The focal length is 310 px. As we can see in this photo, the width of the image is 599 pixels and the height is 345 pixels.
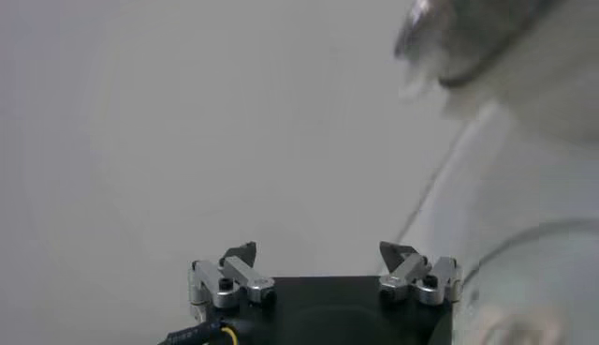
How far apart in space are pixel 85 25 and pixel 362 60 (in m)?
0.553

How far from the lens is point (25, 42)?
23.64 inches

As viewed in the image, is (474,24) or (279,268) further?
(279,268)

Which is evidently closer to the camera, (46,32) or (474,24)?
(474,24)

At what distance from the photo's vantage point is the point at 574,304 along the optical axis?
260 mm

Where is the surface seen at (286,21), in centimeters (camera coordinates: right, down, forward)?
(-3.1, -30.2, 60.1)

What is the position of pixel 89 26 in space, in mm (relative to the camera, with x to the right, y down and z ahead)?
(-423, -294, 603)

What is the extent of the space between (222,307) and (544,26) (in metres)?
0.291

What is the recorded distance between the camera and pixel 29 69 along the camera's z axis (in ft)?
2.000

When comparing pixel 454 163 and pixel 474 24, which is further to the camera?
pixel 454 163

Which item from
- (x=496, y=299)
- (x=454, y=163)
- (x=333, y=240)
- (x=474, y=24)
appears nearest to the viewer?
(x=474, y=24)

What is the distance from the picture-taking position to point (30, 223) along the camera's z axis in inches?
25.87

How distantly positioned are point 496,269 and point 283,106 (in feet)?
1.487

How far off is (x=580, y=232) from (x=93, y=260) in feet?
2.730

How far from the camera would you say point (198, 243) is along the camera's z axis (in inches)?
26.34

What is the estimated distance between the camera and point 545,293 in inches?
11.30

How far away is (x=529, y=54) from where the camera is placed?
24.5 cm

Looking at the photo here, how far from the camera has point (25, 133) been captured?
2.063 ft

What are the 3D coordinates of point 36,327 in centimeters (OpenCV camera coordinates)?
(-60.8, 34.6, 69.6)

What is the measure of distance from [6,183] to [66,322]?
0.333 metres

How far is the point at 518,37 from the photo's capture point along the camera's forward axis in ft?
0.787

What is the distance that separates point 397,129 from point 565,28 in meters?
0.398

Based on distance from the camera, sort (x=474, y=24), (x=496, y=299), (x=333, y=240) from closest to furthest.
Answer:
1. (x=474, y=24)
2. (x=496, y=299)
3. (x=333, y=240)
